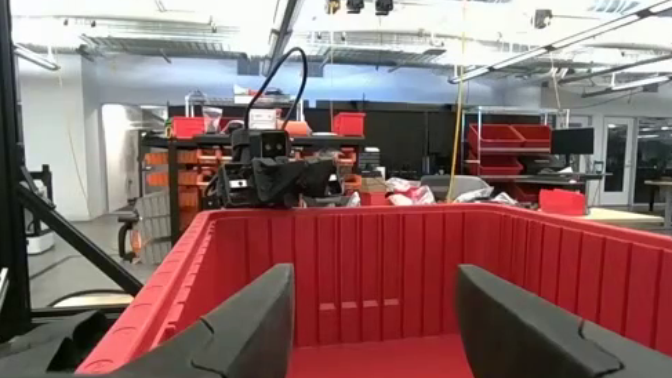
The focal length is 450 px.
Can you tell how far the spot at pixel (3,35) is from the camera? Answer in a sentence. That's 63.7 cm.
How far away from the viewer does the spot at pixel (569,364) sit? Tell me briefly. 6.1 cm, roughly.
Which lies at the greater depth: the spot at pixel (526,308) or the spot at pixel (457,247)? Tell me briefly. The spot at pixel (457,247), I'd say.
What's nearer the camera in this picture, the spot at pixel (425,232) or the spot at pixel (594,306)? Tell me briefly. Should be the spot at pixel (594,306).
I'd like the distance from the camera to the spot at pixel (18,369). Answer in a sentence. I'd estimate 44.9 cm.
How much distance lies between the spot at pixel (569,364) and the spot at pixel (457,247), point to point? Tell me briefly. Looks like 57.8 cm.
